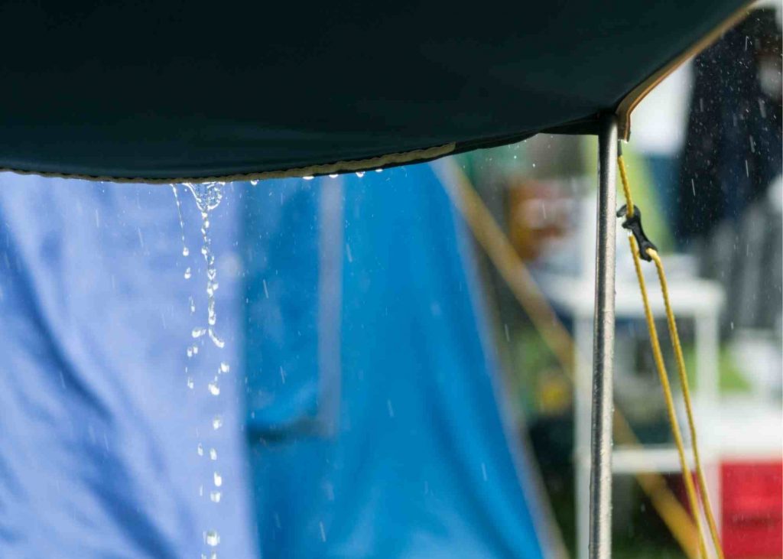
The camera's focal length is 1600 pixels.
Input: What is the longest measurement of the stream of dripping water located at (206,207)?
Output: About 0.42 m
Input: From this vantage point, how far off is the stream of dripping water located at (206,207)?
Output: About 1.80 m
